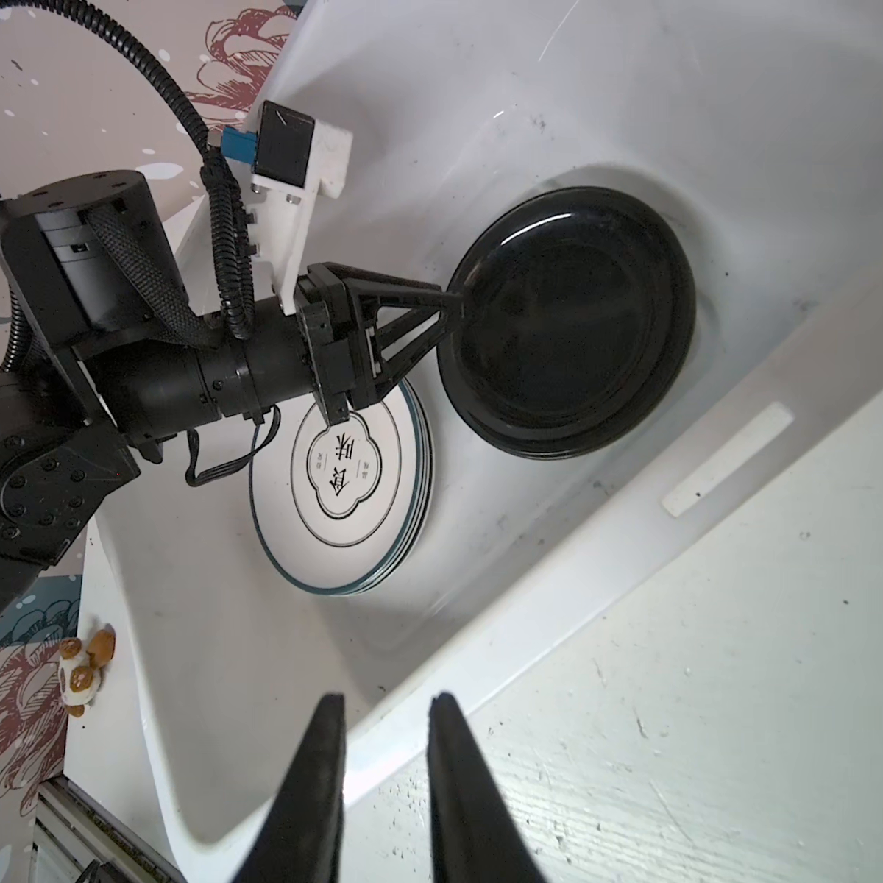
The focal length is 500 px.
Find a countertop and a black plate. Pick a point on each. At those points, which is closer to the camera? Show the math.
Countertop: at (829, 686), depth: about 22.1 cm
Black plate: at (575, 327), depth: about 29.7 cm
Compare the depths: 22.1 < 29.7
Closer: countertop
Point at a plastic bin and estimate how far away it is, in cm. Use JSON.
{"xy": [751, 115], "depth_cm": 26.7}
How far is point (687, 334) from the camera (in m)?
0.253
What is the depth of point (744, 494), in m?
0.131
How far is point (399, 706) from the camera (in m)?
0.187
